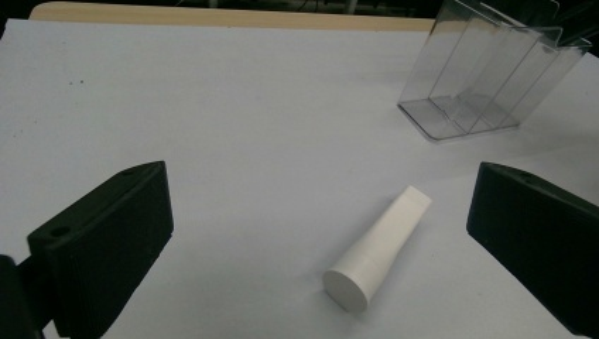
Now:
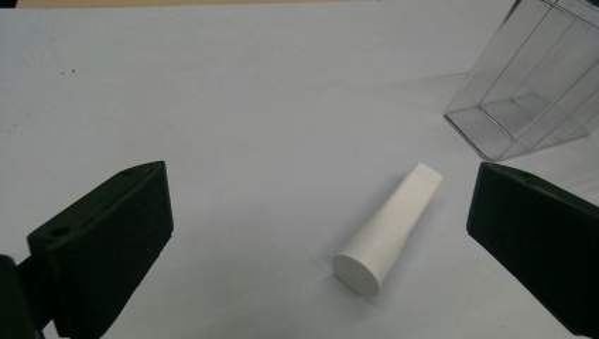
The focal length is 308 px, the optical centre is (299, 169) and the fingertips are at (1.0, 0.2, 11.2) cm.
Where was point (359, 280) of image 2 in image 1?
[348, 296]
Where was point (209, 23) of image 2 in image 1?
[214, 43]
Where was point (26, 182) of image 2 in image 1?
[28, 187]
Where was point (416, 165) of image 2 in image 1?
[406, 188]
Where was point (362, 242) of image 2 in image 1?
[352, 259]
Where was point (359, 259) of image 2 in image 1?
[349, 275]
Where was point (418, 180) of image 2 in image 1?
[408, 202]
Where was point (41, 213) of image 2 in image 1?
[41, 217]
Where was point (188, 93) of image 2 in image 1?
[190, 108]
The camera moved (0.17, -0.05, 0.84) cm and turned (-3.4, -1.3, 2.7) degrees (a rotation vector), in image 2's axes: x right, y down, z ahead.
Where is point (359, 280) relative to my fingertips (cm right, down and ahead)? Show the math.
Same point in image 1: (348, 296)
Lens distortion: small
With the camera's turn undone = (348, 296) rotated by (3.4, 1.3, -2.7) degrees = (359, 273)
Disparity in y = 273 - 280 = -7 px, too small to triangulate
Depth ≈ 15.1 cm
Right of the camera = (x - centre x) · depth / focal length = (359 - 299) · 15.1 / 308 = 2.9 cm
Down from the camera = (y - centre y) · depth / focal length = (280 - 169) · 15.1 / 308 = 5.4 cm
Offset = (right, down, depth) - fingertips = (2.9, 5.4, 15.1) - (1.0, 0.2, 11.2) = (1.9, 5.2, 3.9) cm
Between the fingers? no
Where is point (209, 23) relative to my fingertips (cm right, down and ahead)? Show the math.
Same point in image 1: (214, 43)
Lens distortion: small
With the camera's turn undone = (214, 43) rotated by (3.4, 1.3, -2.7) degrees = (213, 26)
Disparity in x = 213 - 209 = 4 px, too small to triangulate
Depth ≈ 30.2 cm
Right of the camera ≈ -8.9 cm
Down from the camera ≈ -14.5 cm
Offset = (right, down, depth) - fingertips = (-8.9, -14.5, 30.2) - (1.0, 0.2, 11.2) = (-9.9, -14.7, 19.0) cm
Between the fingers? no
